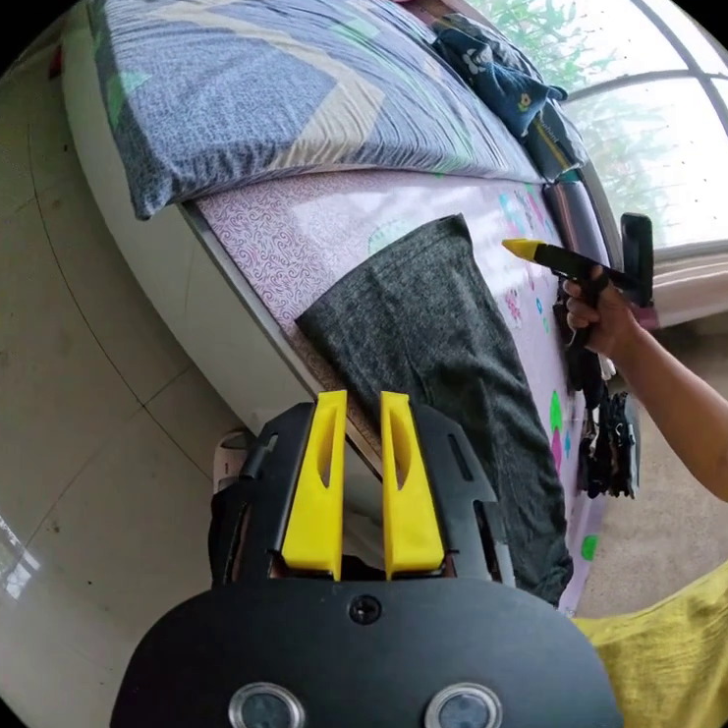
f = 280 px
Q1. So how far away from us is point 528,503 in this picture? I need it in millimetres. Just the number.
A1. 508

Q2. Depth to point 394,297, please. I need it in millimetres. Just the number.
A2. 316

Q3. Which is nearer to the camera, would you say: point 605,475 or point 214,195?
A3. point 214,195

